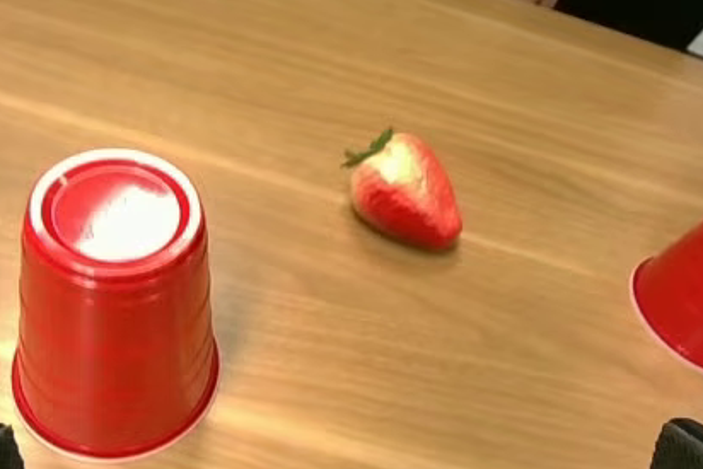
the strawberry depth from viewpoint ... 388 mm
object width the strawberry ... 57 mm
